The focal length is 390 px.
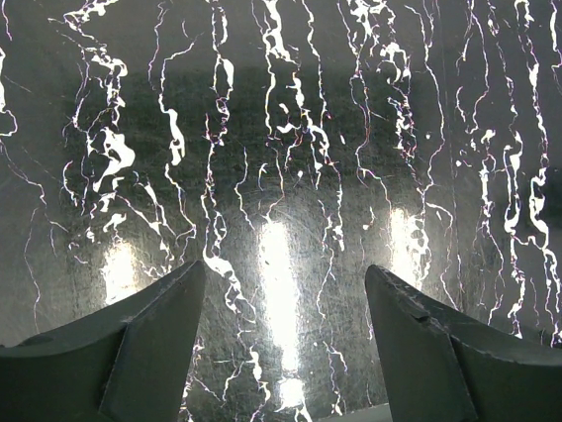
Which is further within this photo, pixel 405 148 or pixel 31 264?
pixel 405 148

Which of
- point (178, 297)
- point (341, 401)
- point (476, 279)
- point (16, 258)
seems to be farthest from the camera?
point (476, 279)

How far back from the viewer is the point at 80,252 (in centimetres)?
34.8

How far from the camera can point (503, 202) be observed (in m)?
0.449

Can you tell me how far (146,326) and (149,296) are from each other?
0.015 meters

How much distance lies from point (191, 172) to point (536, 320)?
1.451 feet

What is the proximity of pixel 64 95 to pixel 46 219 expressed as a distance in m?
0.111

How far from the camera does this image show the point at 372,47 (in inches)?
16.39

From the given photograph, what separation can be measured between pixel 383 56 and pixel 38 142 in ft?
1.149

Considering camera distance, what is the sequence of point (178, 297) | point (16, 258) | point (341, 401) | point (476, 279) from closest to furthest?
point (178, 297) → point (16, 258) → point (341, 401) → point (476, 279)

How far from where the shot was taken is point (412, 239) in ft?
1.383

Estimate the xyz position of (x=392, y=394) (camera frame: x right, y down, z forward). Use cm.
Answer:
(3.4, 5.6, 11.4)

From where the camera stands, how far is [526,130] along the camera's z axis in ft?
1.507

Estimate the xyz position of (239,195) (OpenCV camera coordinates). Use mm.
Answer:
(-40, -15, 381)

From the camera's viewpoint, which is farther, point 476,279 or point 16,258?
point 476,279

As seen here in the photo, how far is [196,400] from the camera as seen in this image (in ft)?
1.205

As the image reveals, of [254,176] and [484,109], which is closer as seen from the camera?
[254,176]

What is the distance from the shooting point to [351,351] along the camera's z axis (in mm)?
403

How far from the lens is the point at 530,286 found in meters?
0.456

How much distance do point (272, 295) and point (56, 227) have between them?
20.7 cm

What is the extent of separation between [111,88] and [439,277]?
390mm

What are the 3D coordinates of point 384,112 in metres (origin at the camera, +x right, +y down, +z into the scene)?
(0.112, -0.107, 0.418)

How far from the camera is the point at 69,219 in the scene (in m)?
0.347
